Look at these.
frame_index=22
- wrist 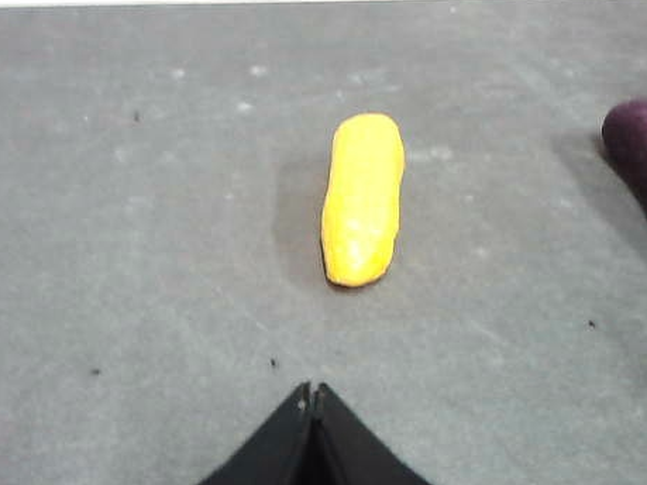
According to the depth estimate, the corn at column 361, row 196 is 31 centimeters from the camera.
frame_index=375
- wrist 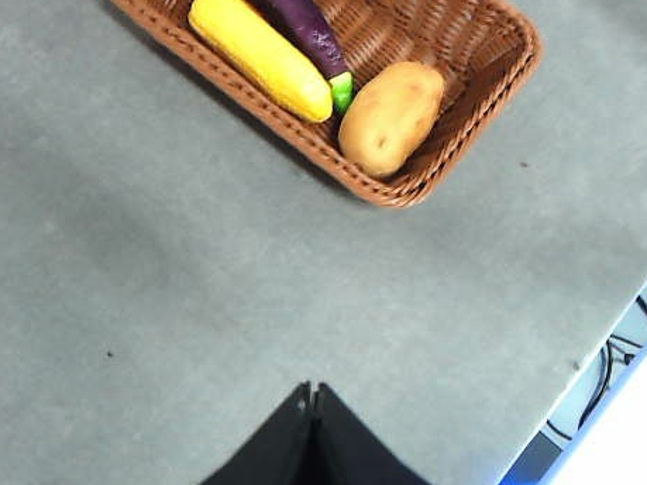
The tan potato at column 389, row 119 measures 6 centimeters across.
